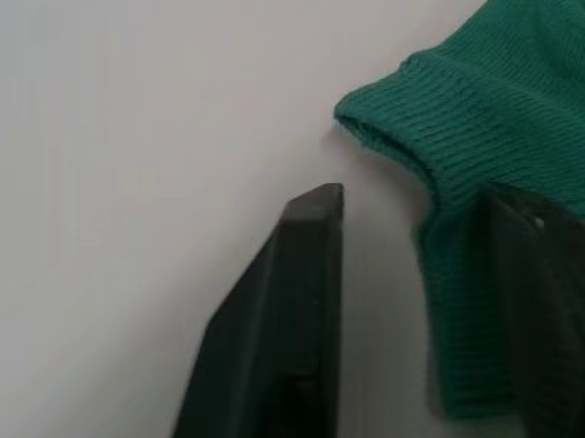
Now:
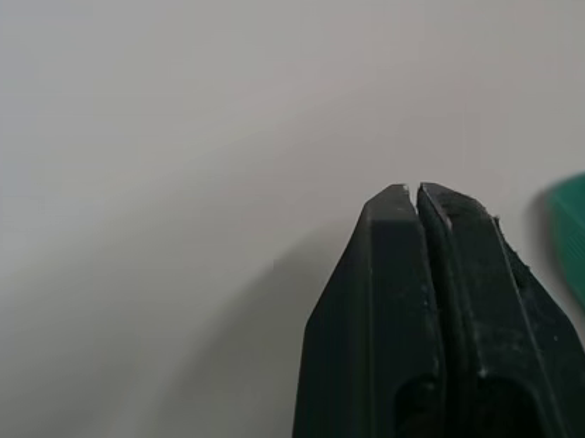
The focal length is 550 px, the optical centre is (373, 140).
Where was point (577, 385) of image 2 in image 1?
on the gripper
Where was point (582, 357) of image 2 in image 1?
on the gripper
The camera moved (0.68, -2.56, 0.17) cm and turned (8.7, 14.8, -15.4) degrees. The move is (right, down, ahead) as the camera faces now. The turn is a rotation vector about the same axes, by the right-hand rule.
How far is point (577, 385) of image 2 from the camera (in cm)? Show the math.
Match in image 1: it moves with the camera, so can't triangulate
Depth by eye ≈ 5.7 cm
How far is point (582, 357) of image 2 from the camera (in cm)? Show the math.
Match in image 1: it moves with the camera, so can't triangulate
Depth by eye ≈ 6.1 cm
